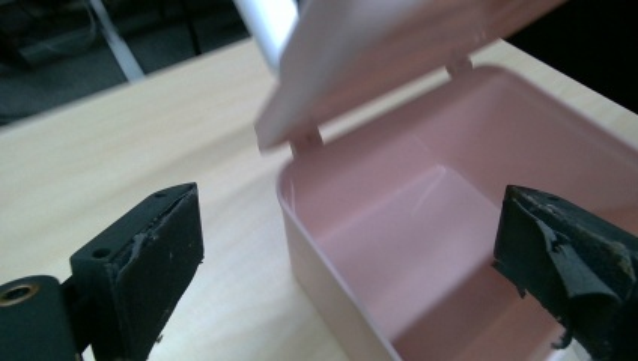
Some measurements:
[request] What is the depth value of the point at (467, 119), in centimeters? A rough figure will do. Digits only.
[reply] 30
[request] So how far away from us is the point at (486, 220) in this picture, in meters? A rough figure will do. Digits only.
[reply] 0.32
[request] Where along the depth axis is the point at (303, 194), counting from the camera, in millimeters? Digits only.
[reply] 253
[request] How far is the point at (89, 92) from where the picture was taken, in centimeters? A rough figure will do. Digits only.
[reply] 132
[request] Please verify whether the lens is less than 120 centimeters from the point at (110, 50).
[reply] No.
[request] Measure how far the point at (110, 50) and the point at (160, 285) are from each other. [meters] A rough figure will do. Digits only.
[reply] 1.79
